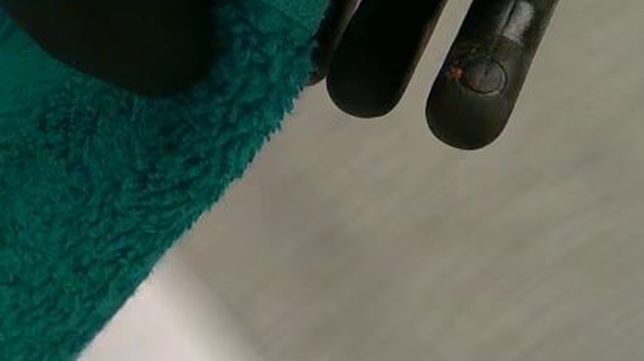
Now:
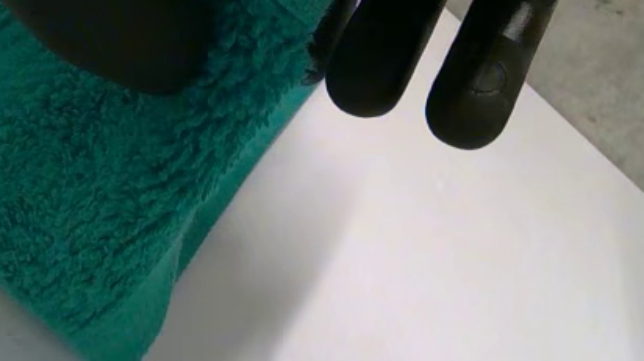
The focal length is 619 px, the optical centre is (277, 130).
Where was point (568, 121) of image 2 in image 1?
out of view
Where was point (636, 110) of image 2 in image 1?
out of view
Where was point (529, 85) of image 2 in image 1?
[233, 347]
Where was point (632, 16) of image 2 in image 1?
[326, 300]
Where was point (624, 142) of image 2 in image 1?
out of view
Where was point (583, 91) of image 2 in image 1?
out of view
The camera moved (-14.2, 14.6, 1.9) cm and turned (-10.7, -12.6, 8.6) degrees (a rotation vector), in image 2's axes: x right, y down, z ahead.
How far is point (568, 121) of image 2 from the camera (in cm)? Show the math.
Same point in image 1: out of view, so can't triangulate
Depth ≈ 64.6 cm
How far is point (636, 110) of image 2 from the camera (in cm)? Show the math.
Same point in image 1: out of view, so can't triangulate
Depth ≈ 61.7 cm
